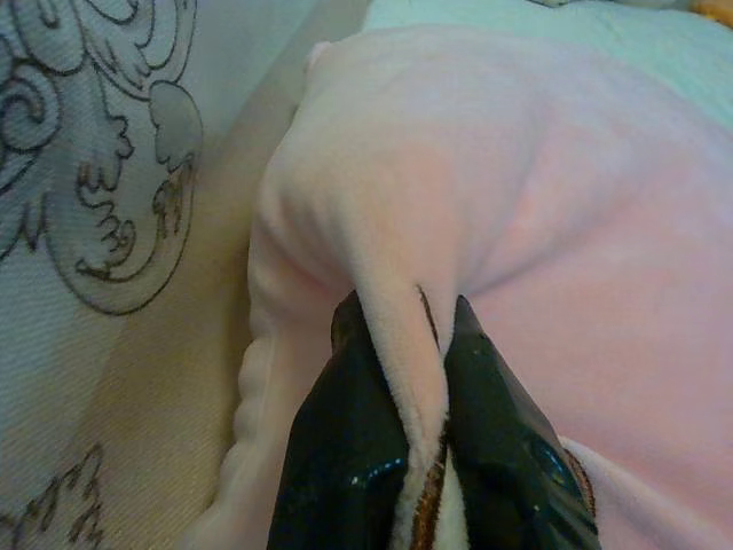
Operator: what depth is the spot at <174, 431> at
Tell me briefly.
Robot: 15.2 centimeters or so.
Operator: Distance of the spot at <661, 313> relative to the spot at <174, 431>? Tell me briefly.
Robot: Somewhere around 14.8 centimeters.
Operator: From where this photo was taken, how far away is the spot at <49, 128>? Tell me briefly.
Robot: I'd estimate 9.6 centimeters.
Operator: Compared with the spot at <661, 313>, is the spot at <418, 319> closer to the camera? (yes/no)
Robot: yes
